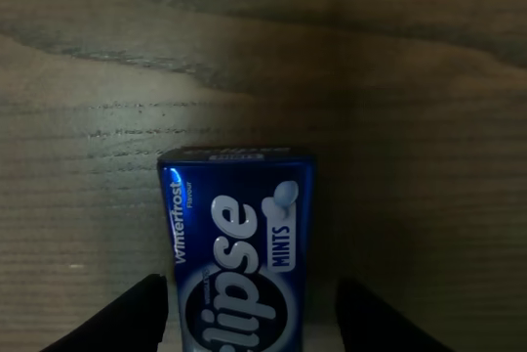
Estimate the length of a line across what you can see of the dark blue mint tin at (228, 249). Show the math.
Real span ~ 3.2 cm
Endpoints: (174, 249), (305, 249)
Apparent span = 305 - 174 = 131 px
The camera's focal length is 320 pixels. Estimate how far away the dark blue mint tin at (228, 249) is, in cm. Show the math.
Depth = focal length * real span / apparent span = 320 * 3.2 / 131 = 7.8 cm
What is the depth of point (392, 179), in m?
0.100
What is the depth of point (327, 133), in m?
0.097
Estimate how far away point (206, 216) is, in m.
0.075
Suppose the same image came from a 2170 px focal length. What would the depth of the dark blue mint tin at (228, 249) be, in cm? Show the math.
Depth = focal length * real span / apparent span = 2170 * 3.2 / 131 = 53.0 cm
